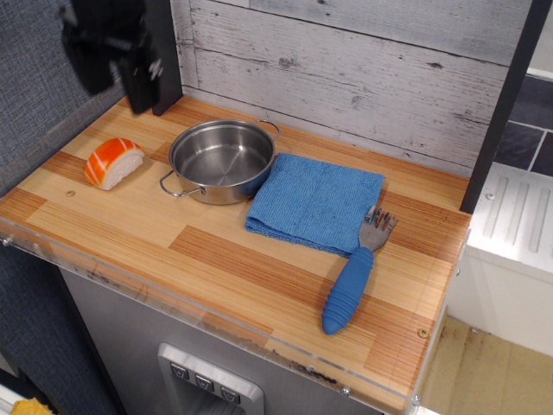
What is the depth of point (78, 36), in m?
0.417
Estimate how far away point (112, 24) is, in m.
0.386
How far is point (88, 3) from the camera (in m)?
0.367
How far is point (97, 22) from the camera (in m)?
0.376
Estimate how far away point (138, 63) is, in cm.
38.5
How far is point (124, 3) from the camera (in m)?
0.387
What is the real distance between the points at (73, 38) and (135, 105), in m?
0.074
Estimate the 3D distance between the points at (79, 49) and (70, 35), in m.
0.013
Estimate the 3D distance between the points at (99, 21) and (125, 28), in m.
0.018
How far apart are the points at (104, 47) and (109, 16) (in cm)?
3.0
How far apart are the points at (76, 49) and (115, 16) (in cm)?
5.2
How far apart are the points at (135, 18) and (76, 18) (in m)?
0.042
